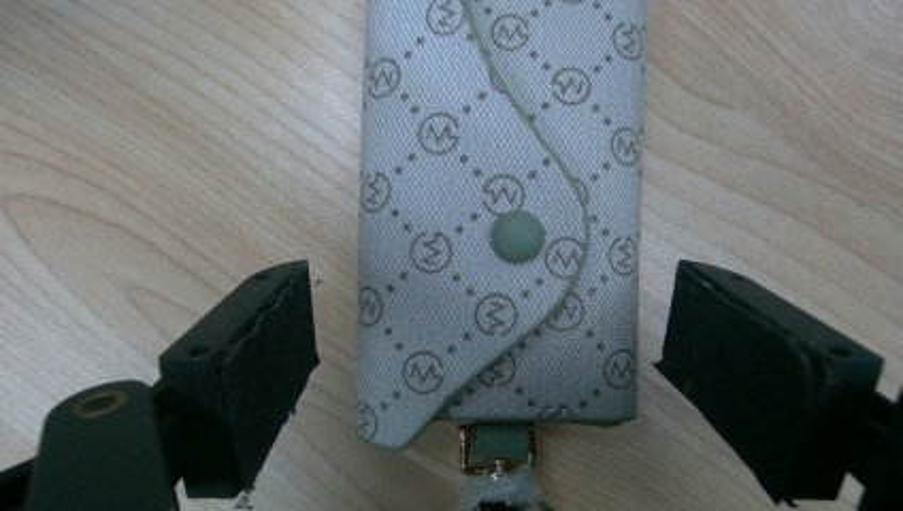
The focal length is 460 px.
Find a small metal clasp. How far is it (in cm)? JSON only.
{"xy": [495, 448], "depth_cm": 10.9}
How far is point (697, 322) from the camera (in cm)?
8.2
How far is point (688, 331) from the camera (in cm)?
8.4
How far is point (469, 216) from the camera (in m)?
0.094
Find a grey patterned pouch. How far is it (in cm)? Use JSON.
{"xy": [501, 213], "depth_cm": 9.4}
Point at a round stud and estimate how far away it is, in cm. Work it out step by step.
Location: (516, 237)
Opposite edges: (490, 236), (544, 236)
Apparent span = 544 - 490 = 54 px
Physical span: about 1.1 cm
Depth = focal length * physical span / apparent span = 460 * 1.1 / 54 = 9.4 cm
